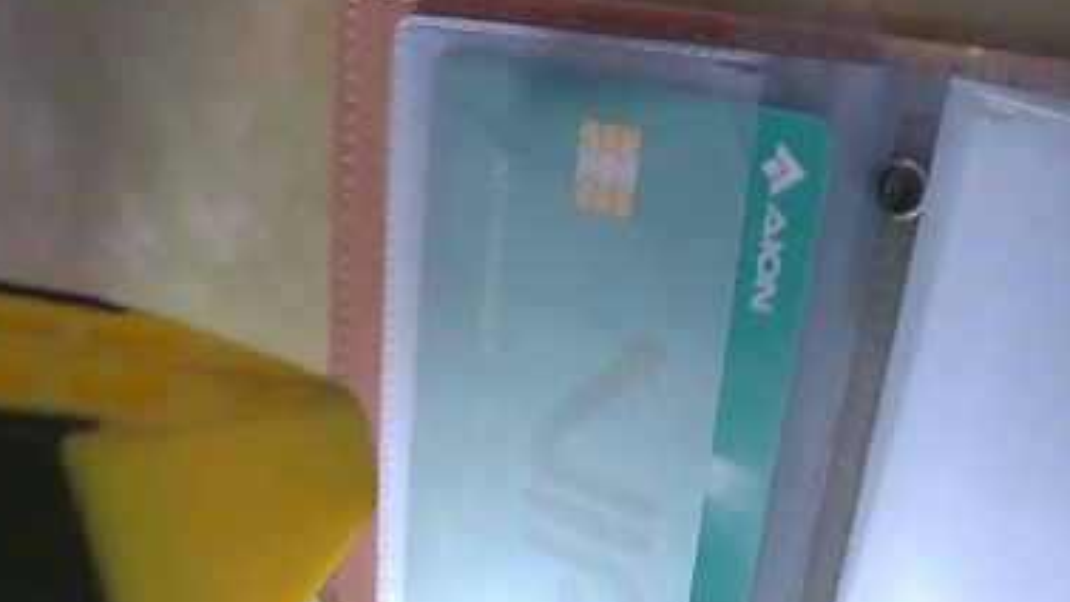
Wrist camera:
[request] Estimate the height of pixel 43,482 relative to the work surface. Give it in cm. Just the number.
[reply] 7.6
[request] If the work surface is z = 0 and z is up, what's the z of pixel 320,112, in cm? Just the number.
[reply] 0.0
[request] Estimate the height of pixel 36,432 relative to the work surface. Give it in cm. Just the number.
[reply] 7.6
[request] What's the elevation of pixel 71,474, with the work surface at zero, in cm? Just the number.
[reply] 7.4
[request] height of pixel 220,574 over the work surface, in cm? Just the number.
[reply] 6.3
